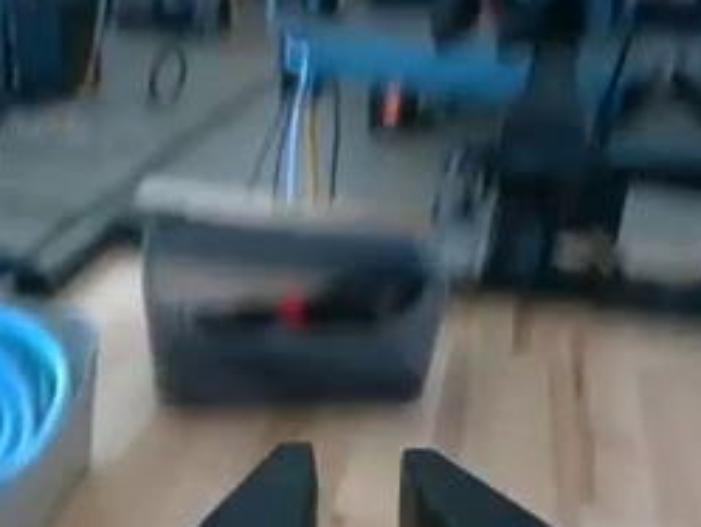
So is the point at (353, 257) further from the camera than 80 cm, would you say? no
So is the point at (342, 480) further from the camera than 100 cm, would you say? no
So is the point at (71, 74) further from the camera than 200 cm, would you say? yes
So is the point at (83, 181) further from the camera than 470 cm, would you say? no
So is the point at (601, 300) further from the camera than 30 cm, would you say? yes
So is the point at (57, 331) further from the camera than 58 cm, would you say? no
